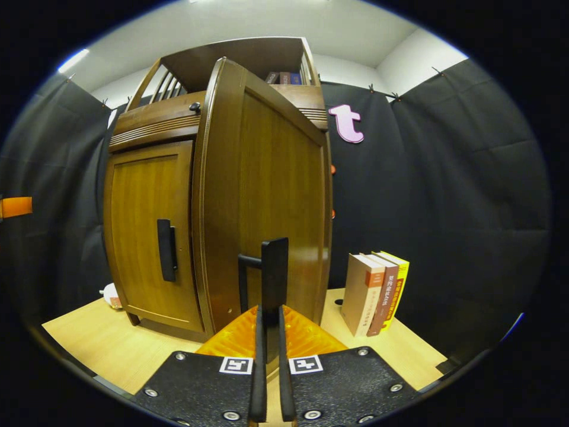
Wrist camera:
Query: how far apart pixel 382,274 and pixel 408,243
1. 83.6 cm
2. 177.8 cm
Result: 1
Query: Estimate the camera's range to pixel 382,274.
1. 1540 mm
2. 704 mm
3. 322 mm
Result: 3
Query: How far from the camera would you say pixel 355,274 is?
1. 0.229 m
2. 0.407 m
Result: 2
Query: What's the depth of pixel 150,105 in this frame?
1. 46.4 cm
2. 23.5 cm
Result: 2
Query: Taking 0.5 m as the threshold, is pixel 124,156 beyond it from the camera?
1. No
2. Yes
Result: 1
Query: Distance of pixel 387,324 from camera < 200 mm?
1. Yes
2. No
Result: 2
